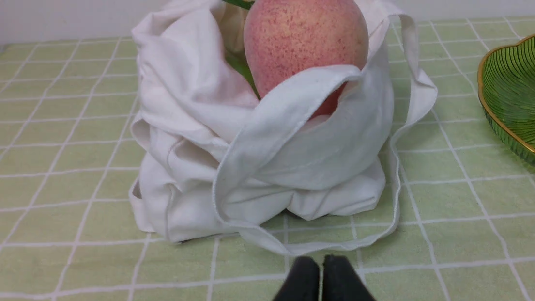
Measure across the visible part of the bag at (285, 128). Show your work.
True span ≈ 20.4 cm
Edges: (130, 128), (408, 128)
Apparent span = 408 − 130 = 278 px
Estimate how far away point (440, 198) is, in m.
0.32
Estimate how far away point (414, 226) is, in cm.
30.4
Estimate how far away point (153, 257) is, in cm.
28.7
